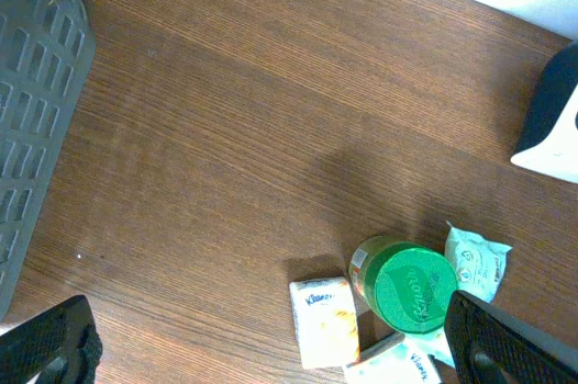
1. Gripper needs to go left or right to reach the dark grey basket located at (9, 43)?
left
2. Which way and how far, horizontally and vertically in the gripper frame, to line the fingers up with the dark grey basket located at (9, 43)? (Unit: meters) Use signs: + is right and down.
(-0.169, -0.056)
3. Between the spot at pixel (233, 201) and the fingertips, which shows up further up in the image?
the spot at pixel (233, 201)
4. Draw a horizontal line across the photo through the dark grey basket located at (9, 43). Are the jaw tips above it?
no
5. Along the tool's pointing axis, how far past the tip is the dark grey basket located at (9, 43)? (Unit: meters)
0.173
